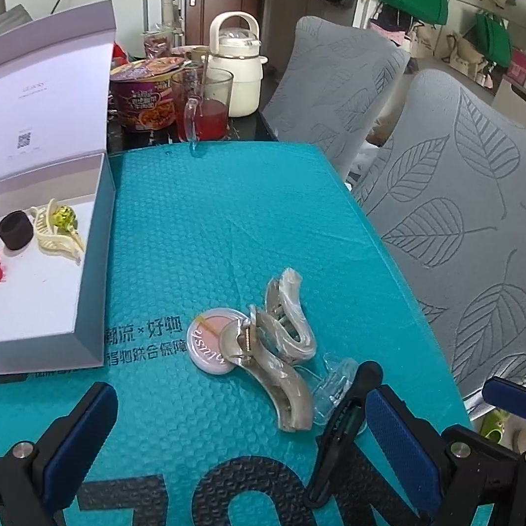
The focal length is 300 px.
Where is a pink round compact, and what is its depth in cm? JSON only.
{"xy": [210, 340], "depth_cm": 23.1}
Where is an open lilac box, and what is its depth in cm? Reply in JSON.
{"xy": [18, 279], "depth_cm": 25.9}
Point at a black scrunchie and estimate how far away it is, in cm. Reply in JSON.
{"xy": [15, 229], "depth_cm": 26.3}
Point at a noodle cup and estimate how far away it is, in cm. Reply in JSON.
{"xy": [146, 95], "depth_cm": 37.6}
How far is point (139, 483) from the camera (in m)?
0.178
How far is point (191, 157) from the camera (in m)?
0.364
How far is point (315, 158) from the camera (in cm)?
37.3
